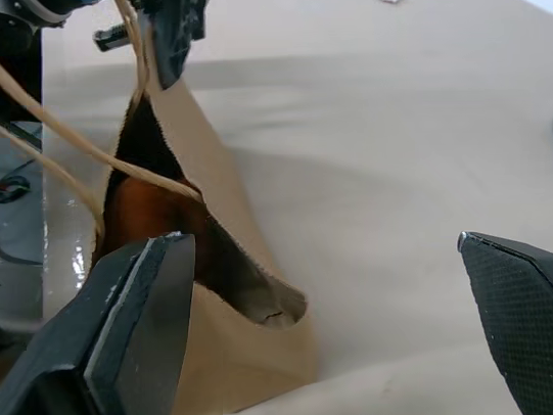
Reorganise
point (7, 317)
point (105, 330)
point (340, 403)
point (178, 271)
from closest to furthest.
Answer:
point (105, 330) < point (178, 271) < point (340, 403) < point (7, 317)

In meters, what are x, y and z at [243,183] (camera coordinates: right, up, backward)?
(-0.029, 0.021, -0.358)

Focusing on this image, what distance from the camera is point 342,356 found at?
0.256 meters

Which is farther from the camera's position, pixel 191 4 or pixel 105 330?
pixel 191 4

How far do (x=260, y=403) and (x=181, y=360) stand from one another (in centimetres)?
17.5

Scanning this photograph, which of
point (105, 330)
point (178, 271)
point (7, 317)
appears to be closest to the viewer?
point (105, 330)

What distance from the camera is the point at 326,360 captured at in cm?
25.5

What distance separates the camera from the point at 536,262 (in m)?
0.073

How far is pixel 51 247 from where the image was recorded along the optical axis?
322 millimetres

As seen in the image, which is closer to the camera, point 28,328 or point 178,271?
point 178,271

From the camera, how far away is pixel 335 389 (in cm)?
24.3

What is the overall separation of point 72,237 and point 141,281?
0.295 m

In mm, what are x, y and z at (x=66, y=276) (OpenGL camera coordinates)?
(-157, -52, -305)

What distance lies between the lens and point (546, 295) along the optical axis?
0.068 meters

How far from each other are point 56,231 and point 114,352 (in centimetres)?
31.6

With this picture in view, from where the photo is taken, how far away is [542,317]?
70 millimetres

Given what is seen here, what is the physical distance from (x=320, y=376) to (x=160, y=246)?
0.202 metres

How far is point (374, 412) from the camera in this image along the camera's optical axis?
0.232 meters

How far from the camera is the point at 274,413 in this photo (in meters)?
0.236

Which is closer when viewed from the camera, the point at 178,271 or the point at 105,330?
the point at 105,330

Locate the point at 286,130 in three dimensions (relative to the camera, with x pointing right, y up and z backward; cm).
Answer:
(1.1, 7.9, -41.2)

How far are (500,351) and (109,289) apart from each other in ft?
0.256
